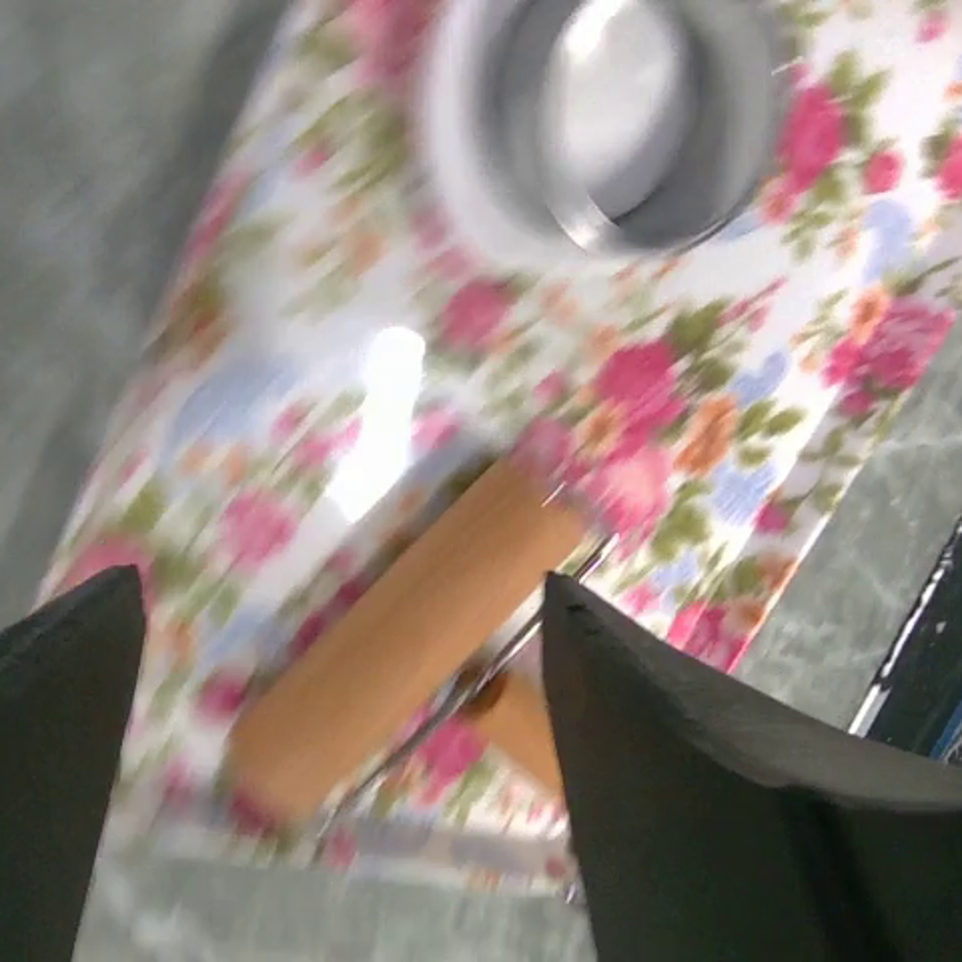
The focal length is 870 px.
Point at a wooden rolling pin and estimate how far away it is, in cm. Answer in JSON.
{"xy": [345, 696], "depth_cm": 21.5}
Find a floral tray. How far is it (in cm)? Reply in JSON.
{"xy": [363, 359], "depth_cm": 21.0}
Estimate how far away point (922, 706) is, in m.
0.361
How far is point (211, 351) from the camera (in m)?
0.198
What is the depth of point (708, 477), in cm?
26.6
